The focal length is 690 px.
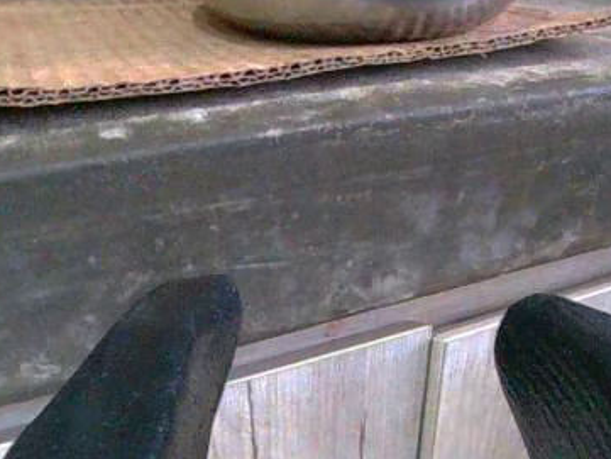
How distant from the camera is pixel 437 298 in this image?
0.857 feet

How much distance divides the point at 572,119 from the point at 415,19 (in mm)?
66

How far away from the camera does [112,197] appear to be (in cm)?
19.4

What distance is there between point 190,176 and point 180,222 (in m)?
0.015

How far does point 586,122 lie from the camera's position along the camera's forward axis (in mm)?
247

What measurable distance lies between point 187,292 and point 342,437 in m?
0.198

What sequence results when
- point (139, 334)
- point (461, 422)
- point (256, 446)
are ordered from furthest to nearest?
point (461, 422), point (256, 446), point (139, 334)

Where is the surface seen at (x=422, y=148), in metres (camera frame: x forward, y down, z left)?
(0.225, -0.026, -0.038)

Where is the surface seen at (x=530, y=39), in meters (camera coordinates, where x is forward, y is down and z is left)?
(0.258, -0.071, -0.084)

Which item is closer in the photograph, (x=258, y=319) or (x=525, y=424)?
(x=525, y=424)

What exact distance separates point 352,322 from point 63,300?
3.96 inches

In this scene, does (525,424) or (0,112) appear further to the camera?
(0,112)

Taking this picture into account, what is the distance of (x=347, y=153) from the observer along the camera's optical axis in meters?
0.215

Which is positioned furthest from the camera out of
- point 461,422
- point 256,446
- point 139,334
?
point 461,422

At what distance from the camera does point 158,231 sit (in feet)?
0.669

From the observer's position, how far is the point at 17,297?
0.650 ft

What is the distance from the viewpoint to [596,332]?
0.266ft

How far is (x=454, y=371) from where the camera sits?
0.278 m

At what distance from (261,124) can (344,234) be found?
0.155ft

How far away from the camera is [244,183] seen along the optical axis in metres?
0.207

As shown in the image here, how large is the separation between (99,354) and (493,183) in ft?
0.625

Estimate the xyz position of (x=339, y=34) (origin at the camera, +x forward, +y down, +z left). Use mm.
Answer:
(256, -71, -12)

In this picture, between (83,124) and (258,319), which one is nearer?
(83,124)
